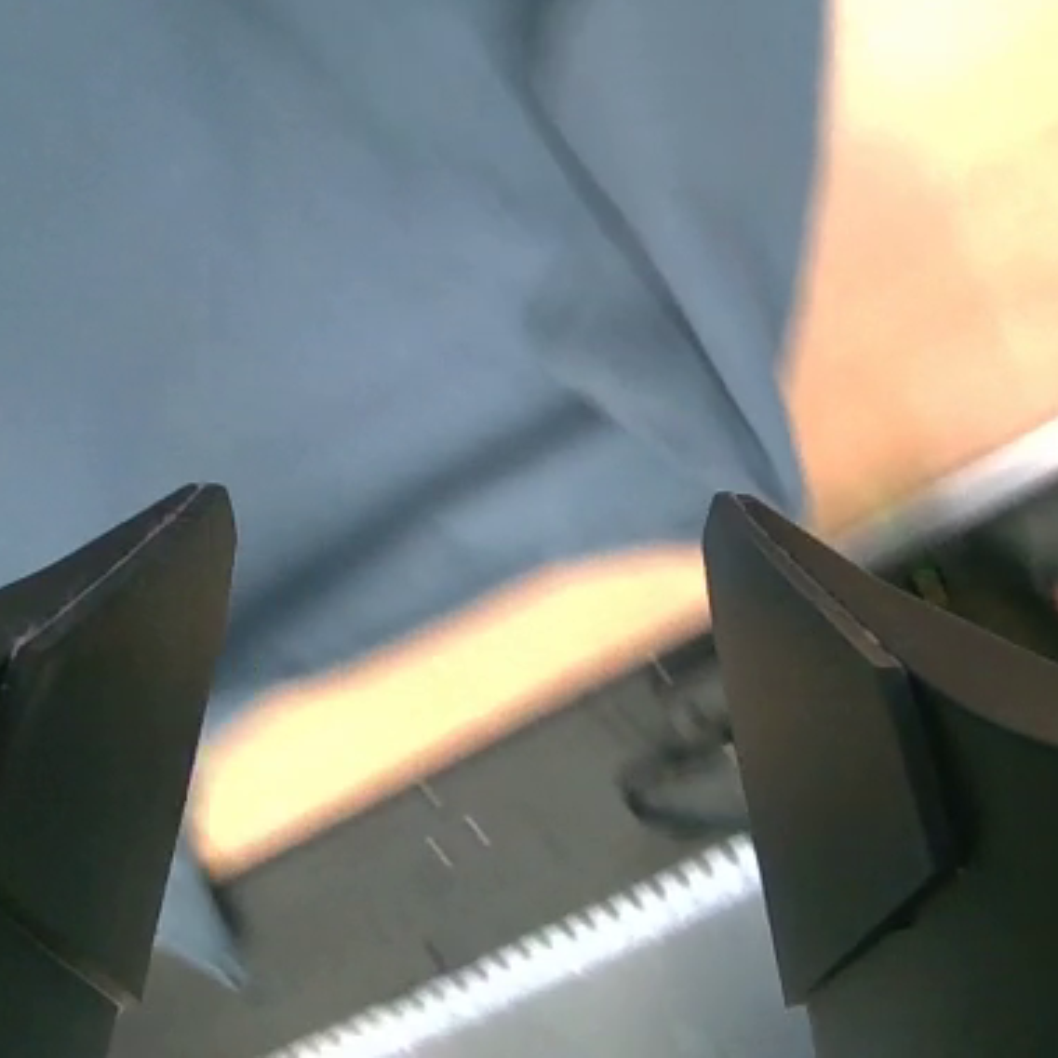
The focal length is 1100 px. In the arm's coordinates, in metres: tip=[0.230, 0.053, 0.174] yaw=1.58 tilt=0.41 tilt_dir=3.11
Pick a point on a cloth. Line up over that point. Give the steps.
Cloth: pixel (294, 110)
Going straight down, the gripper lands at: (463, 176)
Error right in the picture ~ -0.045 m
Error up in the picture ~ 0.017 m
Picture right, in the arm's axes = (cos(yaw), sin(yaw)) = (cos(1.58), sin(1.58)) = (-0.009, 1.000)
Picture up, in the arm's axes = (-sin(yaw), cos(yaw)) = (-1.000, -0.009)
Move = error right * picture right + error up * picture up = -0.045 * (-0.009, 1.000) + 0.017 * (-1.000, -0.009) = (-0.017, -0.045) m
Goal = tip + move = (0.230, 0.053) + (-0.017, -0.045) = (0.213, 0.008) m
Length of the move = sqrt((-0.017)**2 + (-0.045)**2) = 0.048 m
Lined up before moving (within 0.02 m)? 0.048 >= 0.02, so no
